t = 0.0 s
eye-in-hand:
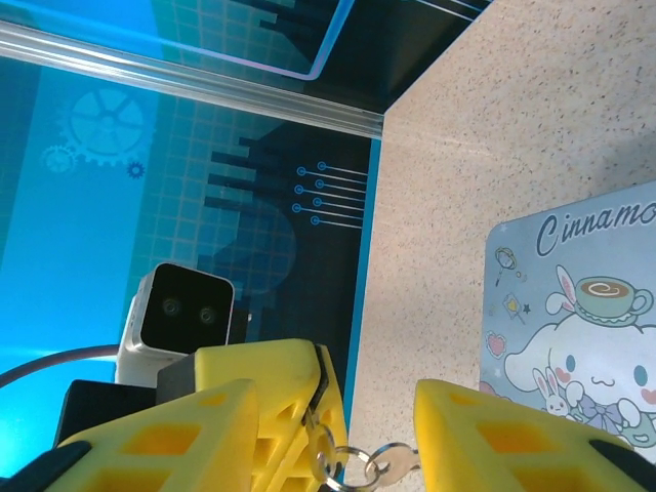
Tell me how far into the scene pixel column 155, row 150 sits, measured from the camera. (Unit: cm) 72
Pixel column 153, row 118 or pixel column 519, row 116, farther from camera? pixel column 153, row 118
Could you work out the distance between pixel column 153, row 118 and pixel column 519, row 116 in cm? 61
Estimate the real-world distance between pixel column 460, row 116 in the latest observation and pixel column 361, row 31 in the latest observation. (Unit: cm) 21
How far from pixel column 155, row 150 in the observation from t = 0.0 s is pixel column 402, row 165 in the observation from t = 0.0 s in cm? 44
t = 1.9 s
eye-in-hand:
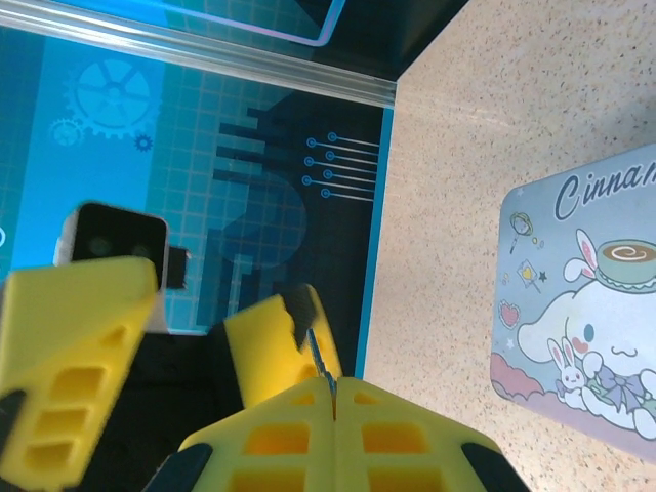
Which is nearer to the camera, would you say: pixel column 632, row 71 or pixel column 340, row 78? pixel column 632, row 71
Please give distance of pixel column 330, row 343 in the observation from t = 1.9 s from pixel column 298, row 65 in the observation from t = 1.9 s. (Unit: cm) 70
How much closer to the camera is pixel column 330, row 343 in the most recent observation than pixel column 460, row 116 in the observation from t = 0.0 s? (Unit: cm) 35
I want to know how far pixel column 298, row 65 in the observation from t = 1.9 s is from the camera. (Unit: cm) 73
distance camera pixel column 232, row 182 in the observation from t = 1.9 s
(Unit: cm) 73
